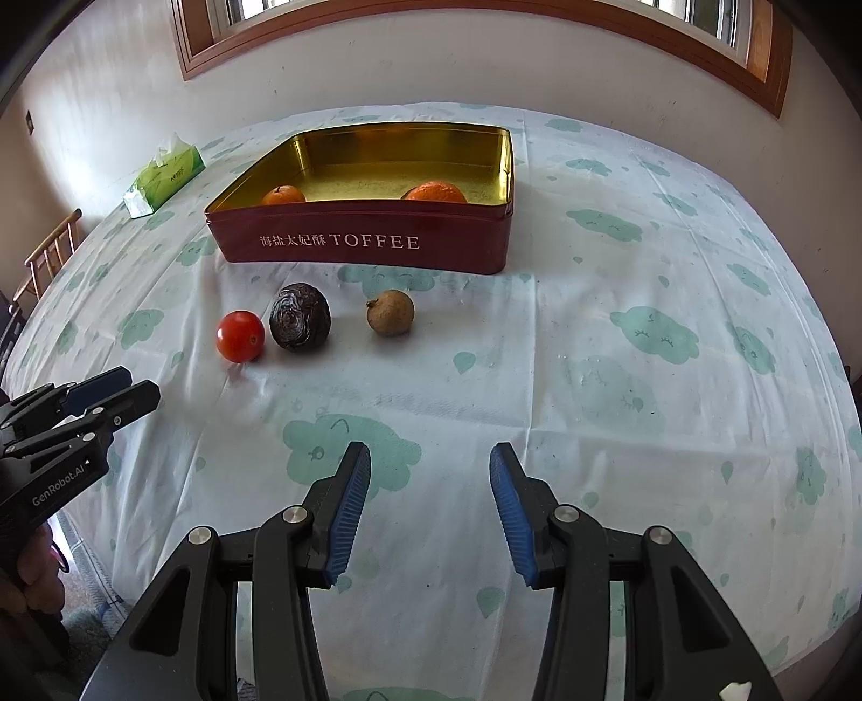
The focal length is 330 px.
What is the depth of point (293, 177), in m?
0.314
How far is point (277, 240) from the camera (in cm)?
21.2
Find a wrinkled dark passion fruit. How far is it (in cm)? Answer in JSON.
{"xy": [299, 317], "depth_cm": 16.8}
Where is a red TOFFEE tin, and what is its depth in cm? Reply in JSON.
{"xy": [367, 248], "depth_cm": 20.9}
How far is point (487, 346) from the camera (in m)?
0.178
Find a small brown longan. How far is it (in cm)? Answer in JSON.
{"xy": [391, 311], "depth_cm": 17.0}
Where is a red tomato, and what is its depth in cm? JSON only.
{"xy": [240, 336], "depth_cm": 16.4}
